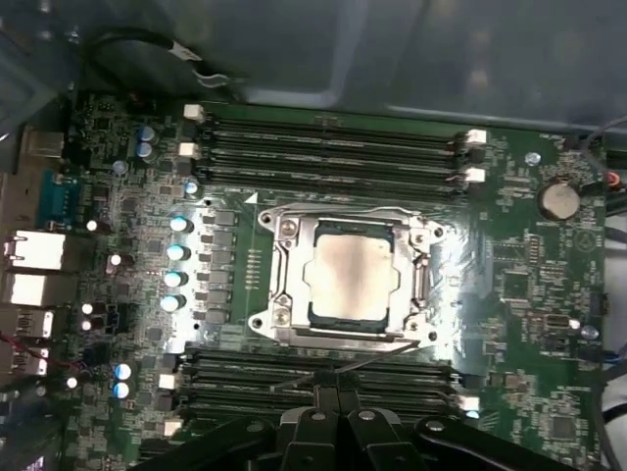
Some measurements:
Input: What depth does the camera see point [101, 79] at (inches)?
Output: 7.9 in
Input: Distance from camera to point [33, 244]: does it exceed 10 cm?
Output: Yes
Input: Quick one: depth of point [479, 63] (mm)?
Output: 165 mm
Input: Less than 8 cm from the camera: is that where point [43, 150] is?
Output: No
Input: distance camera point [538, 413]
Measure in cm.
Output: 21.0 cm
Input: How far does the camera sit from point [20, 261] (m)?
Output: 0.178 m
